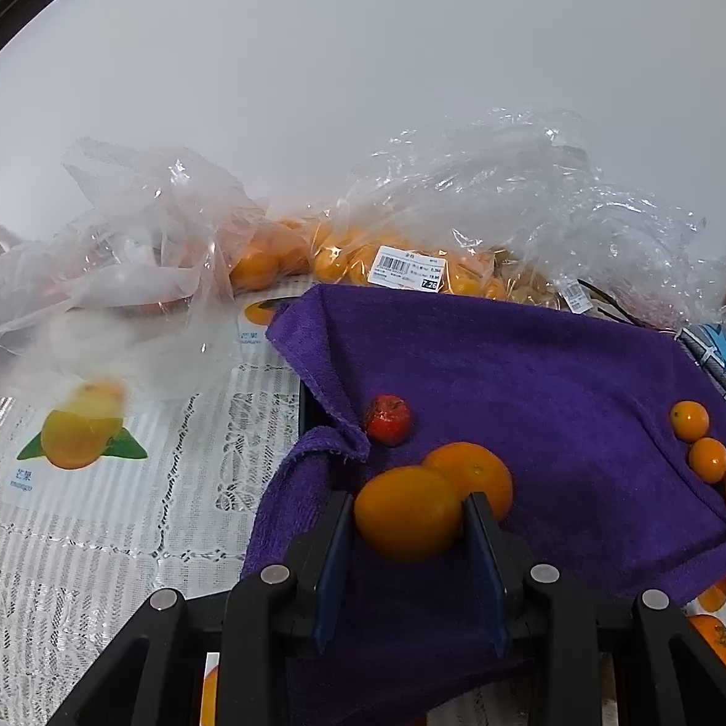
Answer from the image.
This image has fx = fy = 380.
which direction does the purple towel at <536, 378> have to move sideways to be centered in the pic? left
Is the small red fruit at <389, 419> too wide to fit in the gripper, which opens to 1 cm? yes
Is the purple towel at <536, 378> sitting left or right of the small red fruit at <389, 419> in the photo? right
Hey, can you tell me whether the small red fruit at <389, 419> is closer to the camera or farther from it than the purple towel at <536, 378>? closer
